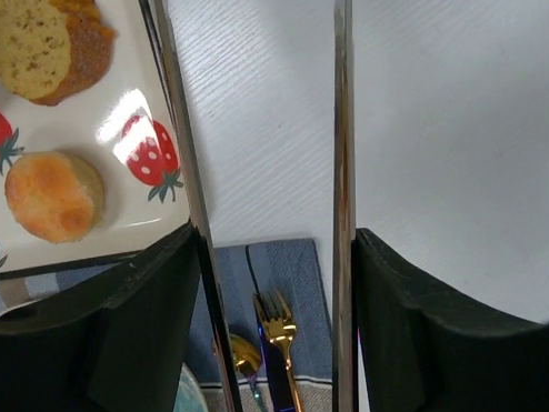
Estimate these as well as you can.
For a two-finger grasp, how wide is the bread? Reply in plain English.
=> For the bread, the width is 63 mm.
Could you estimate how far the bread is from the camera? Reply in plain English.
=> In this image, the depth of the bread is roughly 288 mm.
